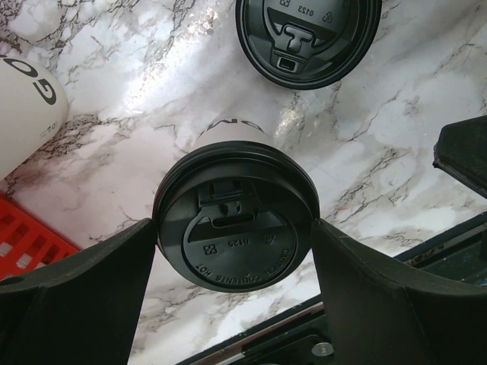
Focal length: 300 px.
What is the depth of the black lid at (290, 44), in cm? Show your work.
Actual span ≈ 8.6 cm
Endpoints: (241, 44), (370, 44)
Span in pixels = 370 − 241 = 129 px
Depth = focal length × actual span ÷ span in pixels = 300 × 8.6 ÷ 129 = 20.0 cm
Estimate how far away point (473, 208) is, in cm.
28.6
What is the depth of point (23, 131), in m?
0.183
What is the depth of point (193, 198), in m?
0.131
